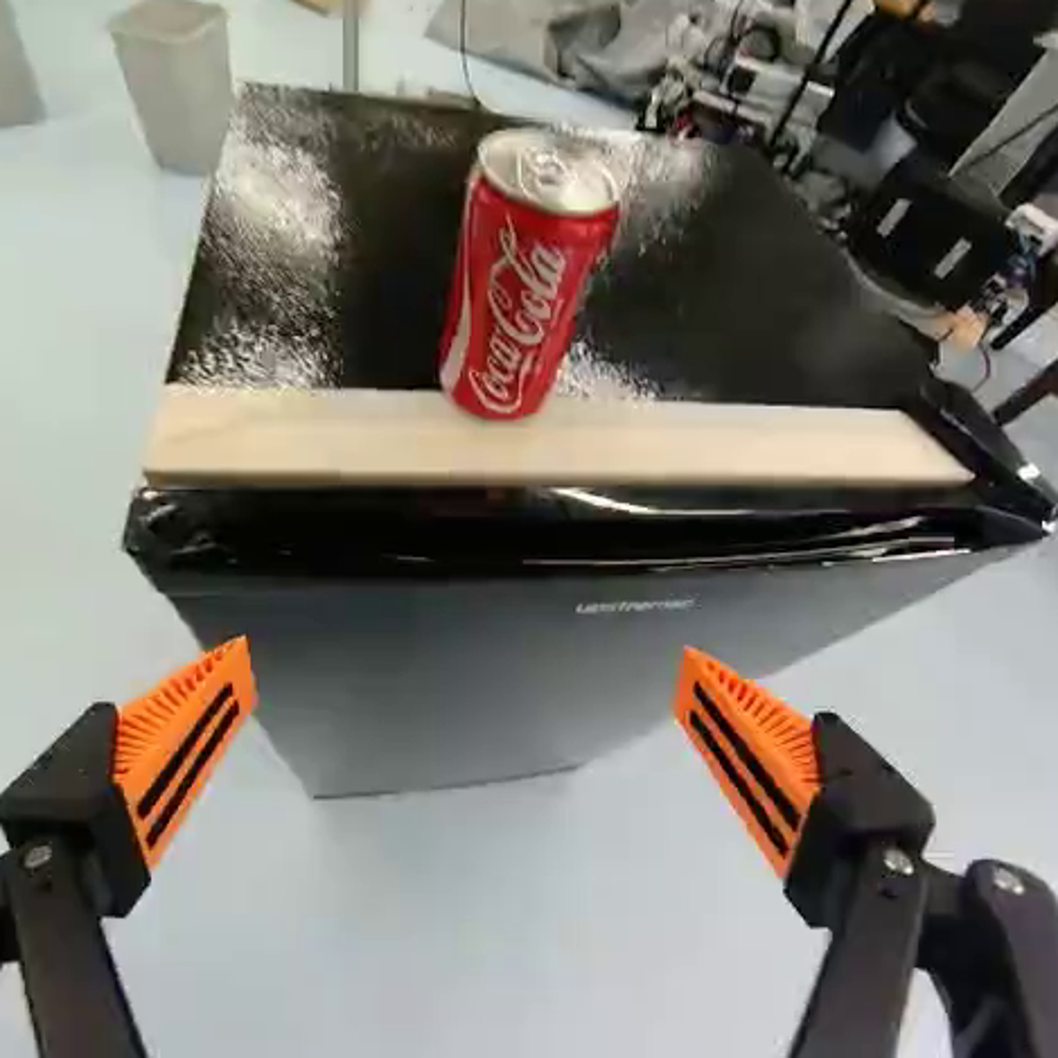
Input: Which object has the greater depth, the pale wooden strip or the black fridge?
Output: the black fridge
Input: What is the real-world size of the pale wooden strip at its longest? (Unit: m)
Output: 0.425 m
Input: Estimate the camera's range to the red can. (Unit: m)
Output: 0.205 m
